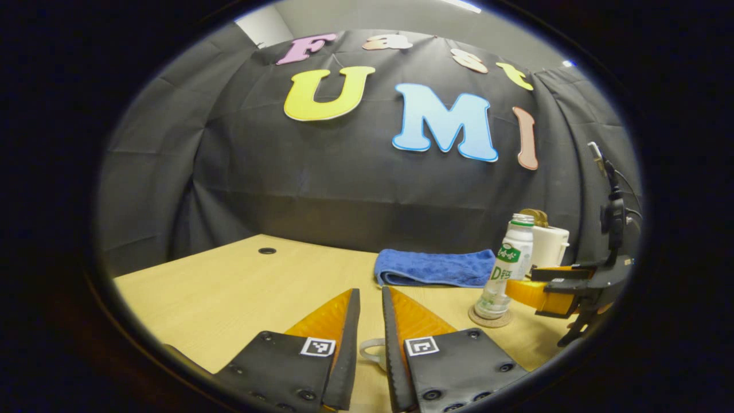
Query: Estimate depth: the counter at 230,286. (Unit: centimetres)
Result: About 26.7 centimetres.
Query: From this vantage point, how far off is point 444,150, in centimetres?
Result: The camera is 60.9 centimetres from point 444,150.
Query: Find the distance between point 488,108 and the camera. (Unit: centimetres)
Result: Around 56.9 centimetres.
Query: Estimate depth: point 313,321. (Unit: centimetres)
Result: It's roughly 9.0 centimetres from the lens.
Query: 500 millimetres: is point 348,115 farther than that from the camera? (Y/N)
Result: Y.
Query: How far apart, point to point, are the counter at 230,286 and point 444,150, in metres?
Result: That's roughly 0.781 metres.
